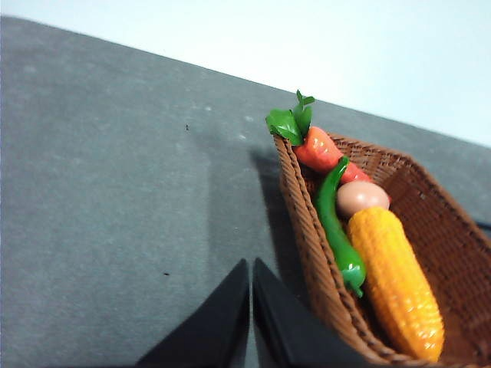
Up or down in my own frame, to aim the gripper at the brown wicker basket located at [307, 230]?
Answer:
Shift down.
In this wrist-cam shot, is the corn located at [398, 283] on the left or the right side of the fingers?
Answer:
Confirmed: right.
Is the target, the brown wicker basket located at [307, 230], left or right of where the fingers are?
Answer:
Right, no doubt.
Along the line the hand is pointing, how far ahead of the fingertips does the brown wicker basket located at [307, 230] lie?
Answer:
The brown wicker basket located at [307, 230]: 0.125 m.
